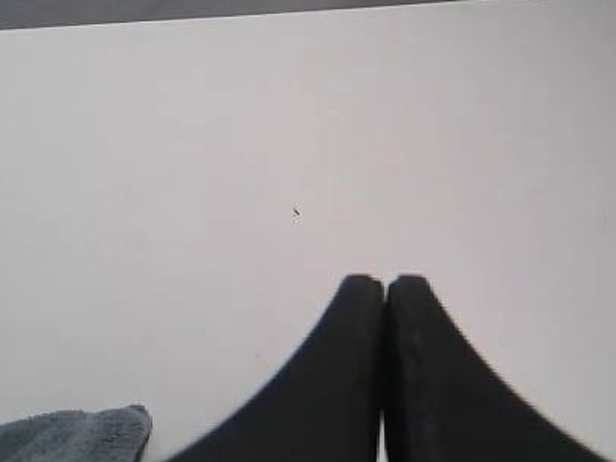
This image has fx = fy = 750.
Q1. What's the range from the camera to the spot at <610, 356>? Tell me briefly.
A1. In this image, the depth of the spot at <610, 356> is roughly 34.5 cm.

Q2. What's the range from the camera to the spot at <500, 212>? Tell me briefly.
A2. In this image, the depth of the spot at <500, 212> is roughly 43.2 cm.

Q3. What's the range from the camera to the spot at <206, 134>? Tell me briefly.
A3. In this image, the depth of the spot at <206, 134> is roughly 51.9 cm.

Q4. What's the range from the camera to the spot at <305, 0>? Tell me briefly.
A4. In this image, the depth of the spot at <305, 0> is roughly 119.0 cm.

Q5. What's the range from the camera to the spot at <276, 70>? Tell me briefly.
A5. In this image, the depth of the spot at <276, 70> is roughly 58.9 cm.

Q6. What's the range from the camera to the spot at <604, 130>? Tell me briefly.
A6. In this image, the depth of the spot at <604, 130> is roughly 49.5 cm.

